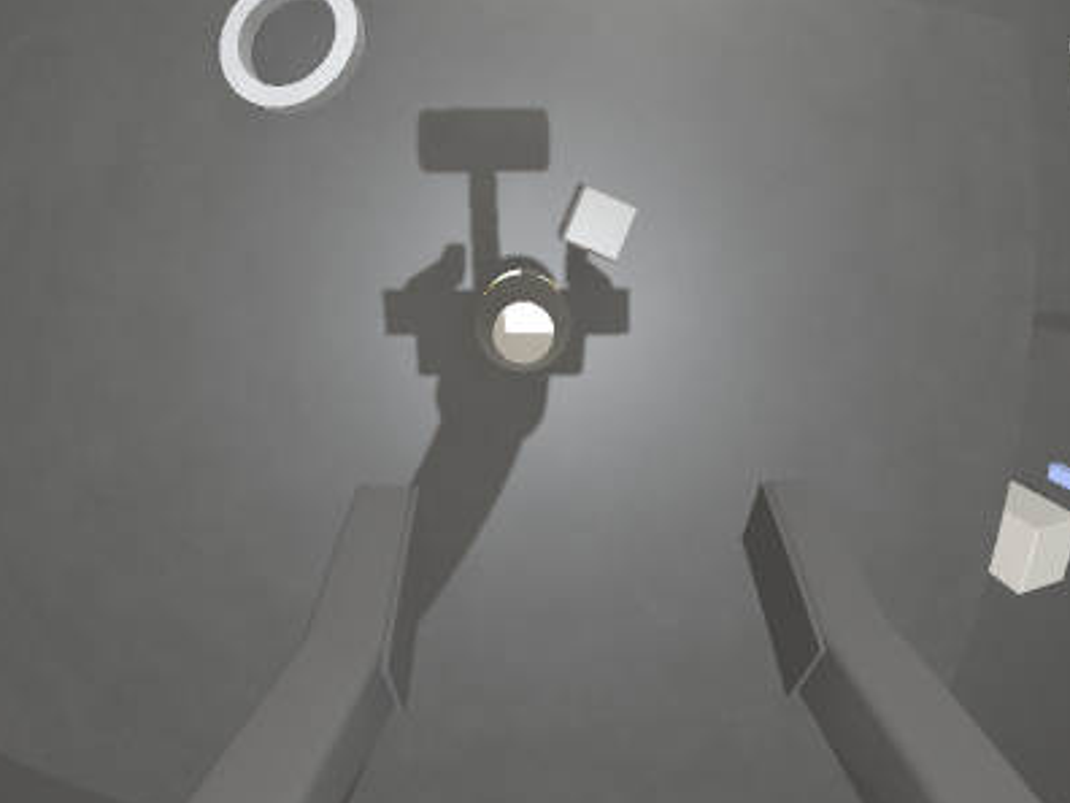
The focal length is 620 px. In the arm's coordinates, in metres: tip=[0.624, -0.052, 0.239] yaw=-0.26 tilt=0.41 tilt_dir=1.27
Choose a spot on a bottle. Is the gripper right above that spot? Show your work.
Bottle: at (522, 320)
Spot straight below the gripper: (544, 335)
Error right in the image ≈ -0.010 m
Error up in the image ≈ 0.008 m
Image right, in the arm's axes = (cos(yaw), sin(yaw)) = (cos(-0.26), sin(-0.26)) = (0.966, -0.257)
Image up, in the arm's axes = (-sin(yaw), cos(yaw)) = (0.257, 0.966)
Move = error right × image right + error up × image up = -0.010 × (0.966, -0.257) + 0.008 × (0.257, 0.966) = (-0.008, 0.010) m
Target = tip + move = (0.624, -0.052) + (-0.008, 0.010) = (0.616, -0.042) m
Length of the move = √((-0.008)² + 0.010²) = 0.013 m
Lined up (within 0.02 m)? 0.013 < 0.02, so yes
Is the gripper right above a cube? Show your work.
Cube: at (598, 223)
Spot straight below the gripper: (544, 335)
Error right in the image ≈ 0.038 m
Error up in the image ≈ 0.059 m
Image right, in the arm's axes = (cos(yaw), sin(yaw)) = (cos(-0.26), sin(-0.26)) = (0.966, -0.257)
Image up, in the arm's axes = (-sin(yaw), cos(yaw)) = (0.257, 0.966)
Move = error right × image right + error up × image up = 0.038 × (0.966, -0.257) + 0.059 × (0.257, 0.966) = (0.052, 0.047) m
Target = tip + move = (0.624, -0.052) + (0.052, 0.047) = (0.676, -0.005) m
Length of the move = √(0.052² + 0.047²) = 0.070 m
Lined up (within 0.02 m)? 0.070 ≥ 0.02, so no
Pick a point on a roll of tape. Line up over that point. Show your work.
Roll of tape: at (255, 17)
Spot straight below the gripper: (544, 335)
Error right in the image ≈ -0.207 m
Error up in the image ≈ 0.221 m
Image right, in the arm's axes = (cos(yaw), sin(yaw)) = (cos(-0.26), sin(-0.26)) = (0.966, -0.257)
Image up, in the arm's axes = (-sin(yaw), cos(yaw)) = (0.257, 0.966)
Move = error right × image right + error up × image up = -0.207 × (0.966, -0.257) + 0.221 × (0.257, 0.966) = (-0.143, 0.267) m
Target = tip + move = (0.624, -0.052) + (-0.143, 0.267) = (0.481, 0.215) m
Length of the move = √((-0.143)² + 0.267²) = 0.303 m
Lined up before moving (within 0.02 m)? 0.303 ≥ 0.02, so no
